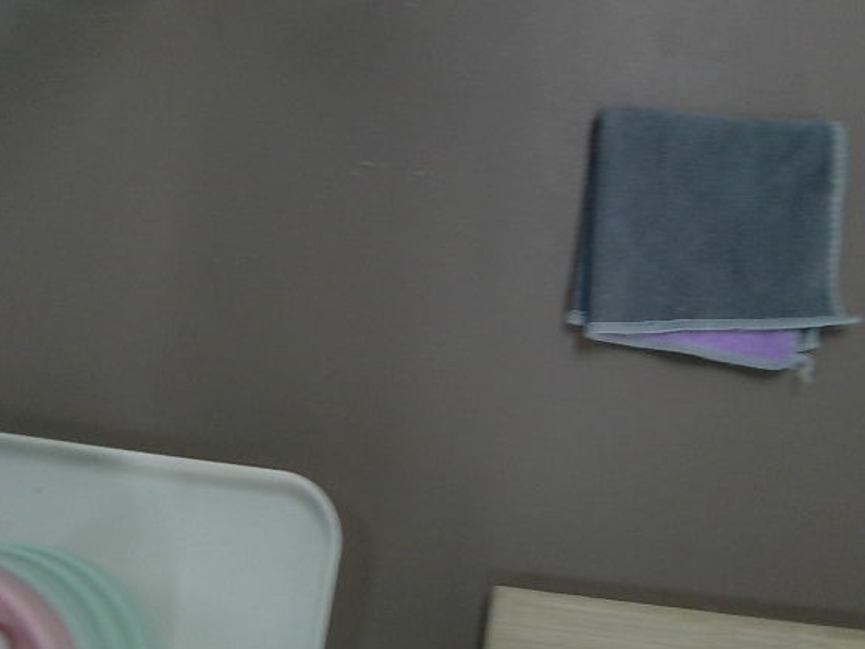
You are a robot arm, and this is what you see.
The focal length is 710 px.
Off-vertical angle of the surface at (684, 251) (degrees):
87°
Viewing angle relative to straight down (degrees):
12°
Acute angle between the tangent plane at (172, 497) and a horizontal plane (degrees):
4°
